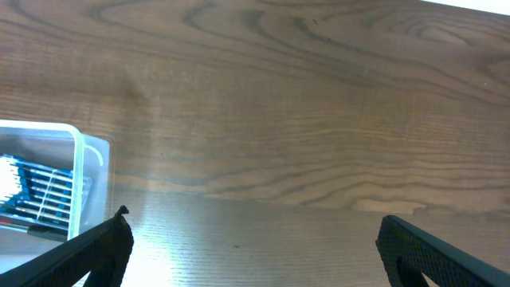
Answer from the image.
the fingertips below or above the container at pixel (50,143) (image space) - Below
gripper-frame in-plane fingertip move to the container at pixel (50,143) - Left by 27.9 cm, down by 7.7 cm
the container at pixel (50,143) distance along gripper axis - 24.5 cm
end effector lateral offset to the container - Left by 27.9 cm
